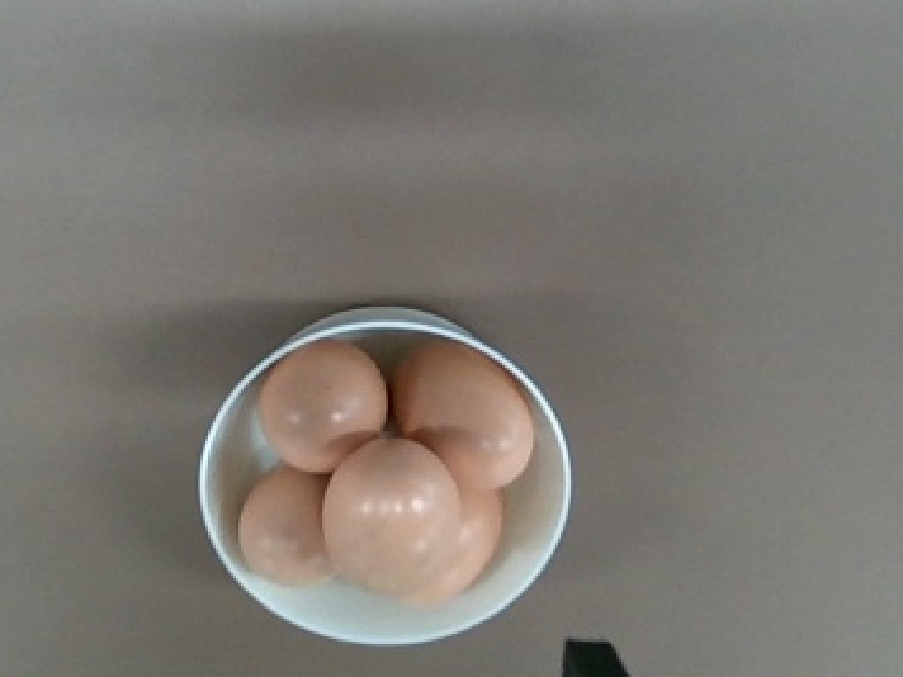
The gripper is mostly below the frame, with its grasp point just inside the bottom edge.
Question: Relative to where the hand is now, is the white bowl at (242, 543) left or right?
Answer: Looks like left.

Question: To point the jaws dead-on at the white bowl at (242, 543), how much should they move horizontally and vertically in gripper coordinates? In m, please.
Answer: It's 0.022 meters to the left and 0.038 meters down.

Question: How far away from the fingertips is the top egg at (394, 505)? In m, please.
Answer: Distance is 0.128 meters.

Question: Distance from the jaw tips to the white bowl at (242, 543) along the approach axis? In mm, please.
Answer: Still 157 millimeters.

